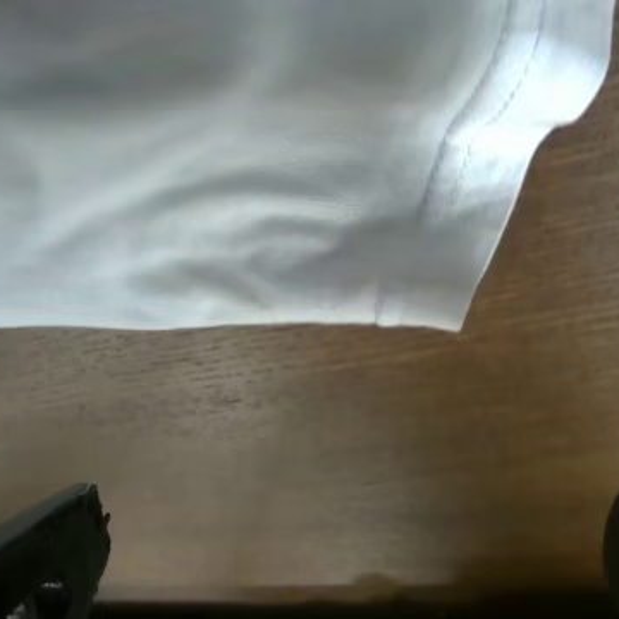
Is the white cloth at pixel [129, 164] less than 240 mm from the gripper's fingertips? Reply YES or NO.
YES
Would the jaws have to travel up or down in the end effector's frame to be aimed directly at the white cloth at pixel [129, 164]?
up
